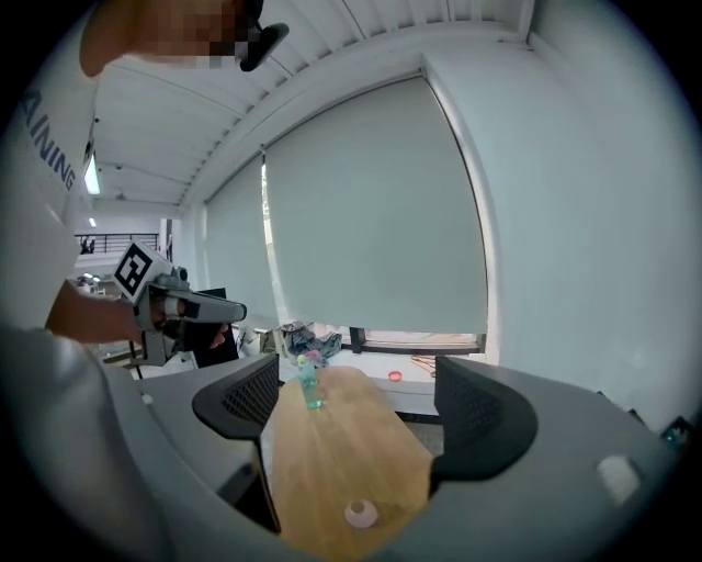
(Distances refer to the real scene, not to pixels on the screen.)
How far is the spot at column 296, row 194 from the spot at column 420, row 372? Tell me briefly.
Around 1659 mm.
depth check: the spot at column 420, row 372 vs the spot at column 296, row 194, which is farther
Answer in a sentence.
The spot at column 296, row 194 is farther.
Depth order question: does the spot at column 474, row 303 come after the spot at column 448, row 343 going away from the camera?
no
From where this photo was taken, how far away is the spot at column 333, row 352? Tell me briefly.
1290 mm from the camera.
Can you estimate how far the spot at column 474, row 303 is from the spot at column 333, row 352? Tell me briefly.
About 1082 mm apart.
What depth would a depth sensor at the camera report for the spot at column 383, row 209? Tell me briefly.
Roughly 1010 mm from the viewpoint.
